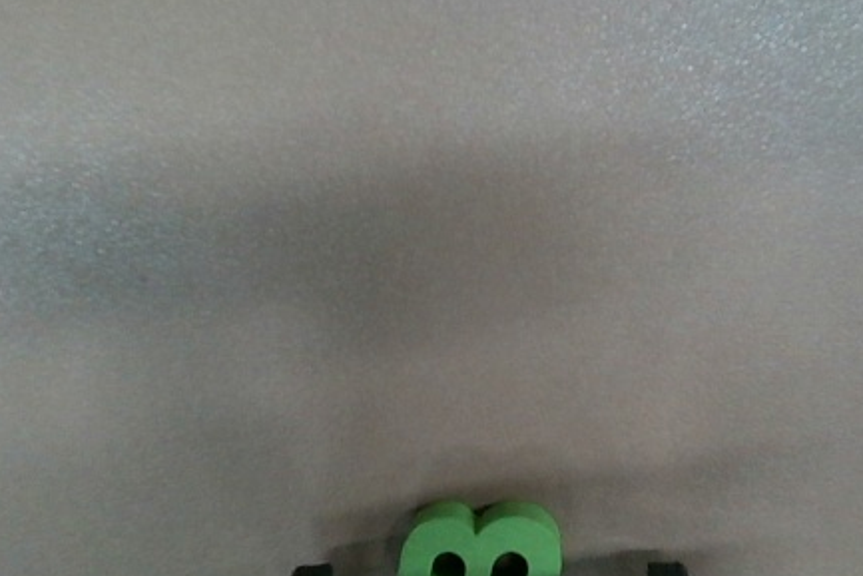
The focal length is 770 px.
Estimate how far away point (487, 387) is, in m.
0.147
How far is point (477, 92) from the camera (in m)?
0.135
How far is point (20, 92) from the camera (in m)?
0.134
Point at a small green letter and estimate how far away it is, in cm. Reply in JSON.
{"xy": [485, 569], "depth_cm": 14.3}
